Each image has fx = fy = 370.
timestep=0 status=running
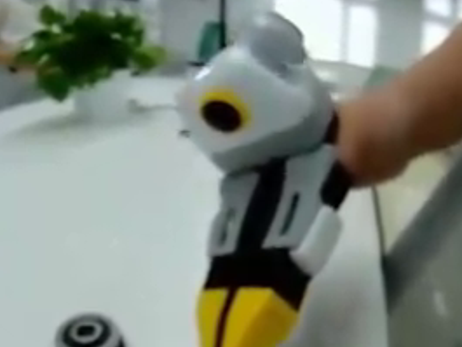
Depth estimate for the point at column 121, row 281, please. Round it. 0.28m.
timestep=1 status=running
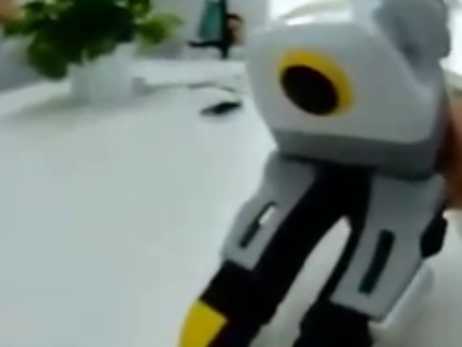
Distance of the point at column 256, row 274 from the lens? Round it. 0.15m.
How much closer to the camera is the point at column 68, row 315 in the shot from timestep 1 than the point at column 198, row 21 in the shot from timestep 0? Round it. 4.58m.
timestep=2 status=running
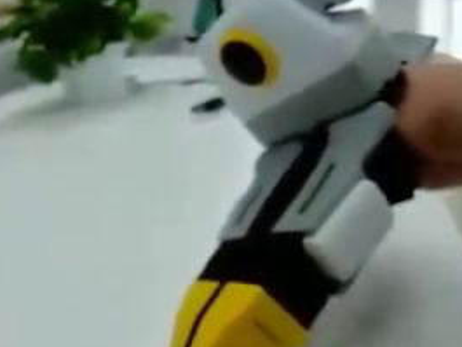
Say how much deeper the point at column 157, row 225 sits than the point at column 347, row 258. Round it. 0.17m.
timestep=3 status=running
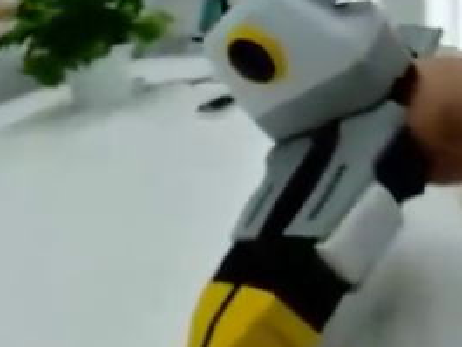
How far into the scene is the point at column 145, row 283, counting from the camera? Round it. 0.21m.
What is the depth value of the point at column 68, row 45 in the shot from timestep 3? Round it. 0.65m.
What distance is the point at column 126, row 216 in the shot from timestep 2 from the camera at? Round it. 0.29m.
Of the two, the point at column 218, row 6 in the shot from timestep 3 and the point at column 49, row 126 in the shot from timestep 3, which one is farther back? The point at column 218, row 6 in the shot from timestep 3.
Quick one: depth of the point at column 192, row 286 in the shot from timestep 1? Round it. 0.21m.
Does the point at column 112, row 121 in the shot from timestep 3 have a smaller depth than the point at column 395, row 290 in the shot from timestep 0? No.
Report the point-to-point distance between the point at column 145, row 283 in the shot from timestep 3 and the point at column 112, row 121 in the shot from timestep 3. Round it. 0.46m.
